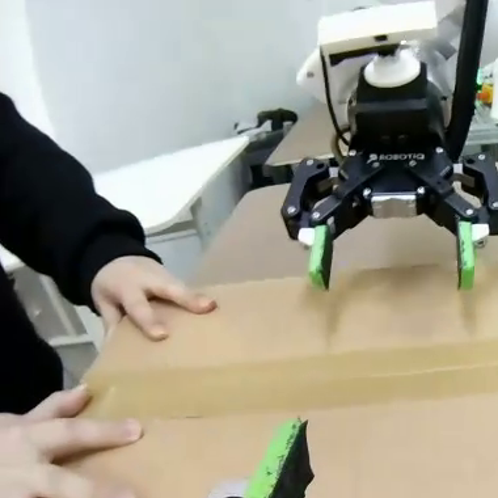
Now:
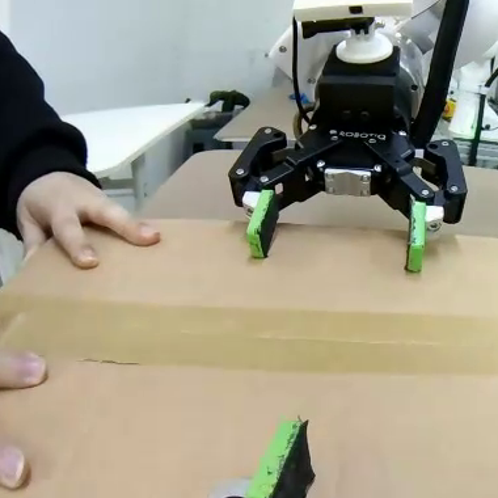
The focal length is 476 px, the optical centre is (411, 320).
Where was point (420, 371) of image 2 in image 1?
[421, 401]
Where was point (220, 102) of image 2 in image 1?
[269, 122]
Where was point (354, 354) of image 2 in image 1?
[372, 392]
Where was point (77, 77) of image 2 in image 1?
[123, 127]
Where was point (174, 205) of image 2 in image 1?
[235, 249]
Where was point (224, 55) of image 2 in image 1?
[263, 76]
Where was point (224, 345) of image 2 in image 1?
[276, 395]
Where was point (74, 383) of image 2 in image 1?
[167, 438]
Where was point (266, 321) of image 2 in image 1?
[306, 371]
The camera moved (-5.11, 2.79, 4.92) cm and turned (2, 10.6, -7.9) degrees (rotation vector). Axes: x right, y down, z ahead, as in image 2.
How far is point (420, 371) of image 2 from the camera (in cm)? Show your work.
Same point in image 1: (421, 401)
Lens distortion: small
Corrected for the turn = (421, 401) rotated by (-2, -10.6, 7.9) degrees = (320, 414)
Disparity in x = 320 - 420 = -100 px
Pixels from centre = 320 - 411 = -91 px
Depth = (focal length × move right - pixels from centre × move ahead) / disparity = (476 × (-5.11) - (-91) × 4.92) / (-100) = (-2432.36 - (-447.72)) / (-100) = -1984.64 / (-100) = 19.8 cm
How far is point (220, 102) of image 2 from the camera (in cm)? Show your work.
Same point in image 1: (269, 122)
Lens distortion: too large to triangulate
Depth ≈ 248.1 cm
